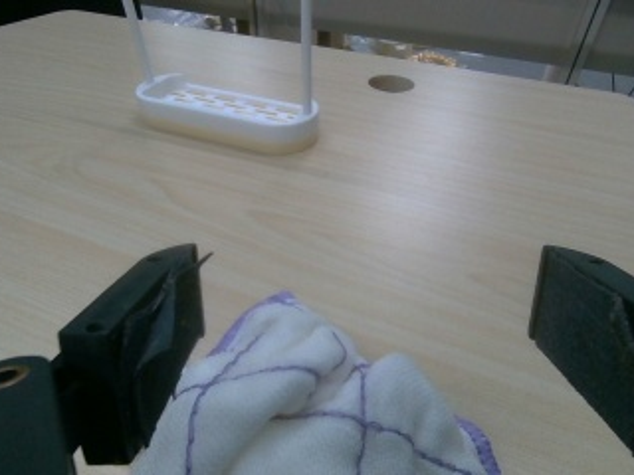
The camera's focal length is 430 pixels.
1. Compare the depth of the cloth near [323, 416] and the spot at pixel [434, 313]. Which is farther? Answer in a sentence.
It would be the spot at pixel [434, 313].
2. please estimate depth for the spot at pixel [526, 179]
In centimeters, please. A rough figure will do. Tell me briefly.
Maybe 32 centimeters.
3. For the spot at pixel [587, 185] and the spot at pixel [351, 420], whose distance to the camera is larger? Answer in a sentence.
That's the spot at pixel [587, 185].
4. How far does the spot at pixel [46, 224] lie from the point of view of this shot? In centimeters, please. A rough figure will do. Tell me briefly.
Around 28 centimeters.
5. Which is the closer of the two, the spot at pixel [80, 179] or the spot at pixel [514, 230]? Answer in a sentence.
That would be the spot at pixel [514, 230].
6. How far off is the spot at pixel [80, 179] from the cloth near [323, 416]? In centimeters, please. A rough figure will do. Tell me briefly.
Somewhere around 28 centimeters.
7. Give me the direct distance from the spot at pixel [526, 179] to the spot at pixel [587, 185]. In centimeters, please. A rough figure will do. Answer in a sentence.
It comes to 5 centimeters.
